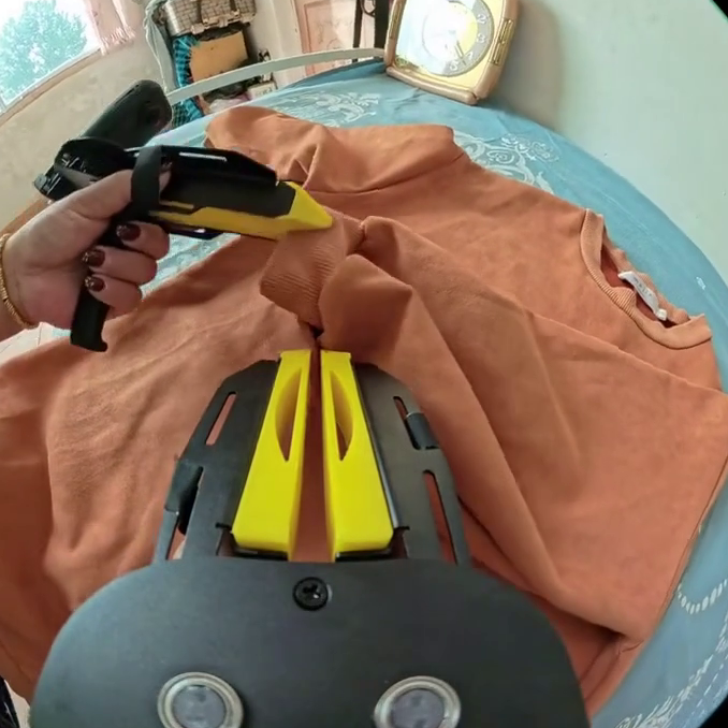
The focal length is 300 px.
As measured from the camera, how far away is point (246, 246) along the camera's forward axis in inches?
12.59

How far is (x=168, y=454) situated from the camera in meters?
0.219

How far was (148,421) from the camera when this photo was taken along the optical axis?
0.232 metres

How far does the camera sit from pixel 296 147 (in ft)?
1.293

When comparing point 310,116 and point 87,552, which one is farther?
point 310,116

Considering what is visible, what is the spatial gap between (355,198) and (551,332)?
0.279 meters

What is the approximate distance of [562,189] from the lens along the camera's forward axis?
43.4cm

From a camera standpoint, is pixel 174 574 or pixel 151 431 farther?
pixel 151 431

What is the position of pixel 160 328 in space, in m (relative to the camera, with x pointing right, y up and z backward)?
(-0.223, 0.041, -0.281)

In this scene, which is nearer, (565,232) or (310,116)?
(565,232)

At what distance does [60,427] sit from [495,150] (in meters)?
0.823

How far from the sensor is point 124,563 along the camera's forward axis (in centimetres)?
16.0

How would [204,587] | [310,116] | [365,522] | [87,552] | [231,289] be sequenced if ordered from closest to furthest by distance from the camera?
[204,587], [365,522], [87,552], [231,289], [310,116]

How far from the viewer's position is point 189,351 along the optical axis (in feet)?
0.887

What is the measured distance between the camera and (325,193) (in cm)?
34.3

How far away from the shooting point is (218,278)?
1.018 feet

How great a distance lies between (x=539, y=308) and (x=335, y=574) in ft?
1.116

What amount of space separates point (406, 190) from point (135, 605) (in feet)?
1.482

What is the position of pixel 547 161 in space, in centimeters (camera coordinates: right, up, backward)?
(39.4, 40.6, -48.2)

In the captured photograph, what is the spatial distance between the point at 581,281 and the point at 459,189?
0.689 feet

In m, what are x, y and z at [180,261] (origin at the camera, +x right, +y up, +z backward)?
(-0.239, 0.138, -0.337)

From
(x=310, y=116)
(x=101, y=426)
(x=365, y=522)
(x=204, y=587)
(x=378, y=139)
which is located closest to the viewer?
(x=204, y=587)

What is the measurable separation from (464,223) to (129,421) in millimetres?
454
